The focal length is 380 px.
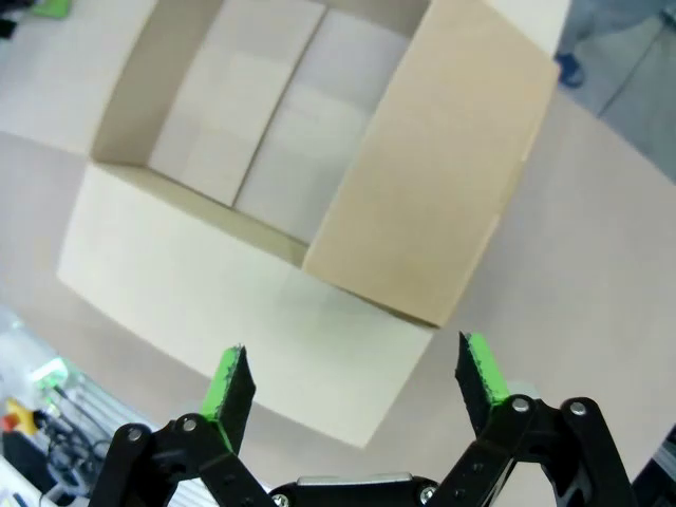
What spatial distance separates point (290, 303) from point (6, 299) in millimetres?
534

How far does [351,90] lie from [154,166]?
0.238m

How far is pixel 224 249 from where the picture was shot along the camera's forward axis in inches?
11.70

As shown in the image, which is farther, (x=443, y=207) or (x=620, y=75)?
(x=620, y=75)

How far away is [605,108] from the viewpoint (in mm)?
1097

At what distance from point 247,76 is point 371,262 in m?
0.259

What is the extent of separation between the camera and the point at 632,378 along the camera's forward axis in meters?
0.380

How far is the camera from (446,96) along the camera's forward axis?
9.36 inches

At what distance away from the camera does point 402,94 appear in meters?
0.232

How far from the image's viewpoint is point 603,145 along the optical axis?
349 mm

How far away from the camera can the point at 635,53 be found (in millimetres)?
1040

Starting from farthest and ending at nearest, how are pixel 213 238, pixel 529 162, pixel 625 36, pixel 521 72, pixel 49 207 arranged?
pixel 625 36
pixel 49 207
pixel 529 162
pixel 213 238
pixel 521 72

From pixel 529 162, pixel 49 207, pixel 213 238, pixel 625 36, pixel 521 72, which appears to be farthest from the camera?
pixel 625 36

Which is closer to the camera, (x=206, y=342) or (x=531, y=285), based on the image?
(x=206, y=342)

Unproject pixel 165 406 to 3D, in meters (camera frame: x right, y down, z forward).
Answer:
(-0.229, 0.191, 0.450)

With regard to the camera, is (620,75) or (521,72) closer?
(521,72)

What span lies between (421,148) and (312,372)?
190 mm

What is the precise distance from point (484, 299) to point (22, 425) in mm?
975

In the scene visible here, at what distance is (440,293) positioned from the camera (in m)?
0.281

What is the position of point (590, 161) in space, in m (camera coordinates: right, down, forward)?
(0.279, -0.111, 0.354)

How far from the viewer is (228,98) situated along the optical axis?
0.380 m

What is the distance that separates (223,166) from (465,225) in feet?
0.847

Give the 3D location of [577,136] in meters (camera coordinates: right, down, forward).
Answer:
(0.262, -0.137, 0.352)
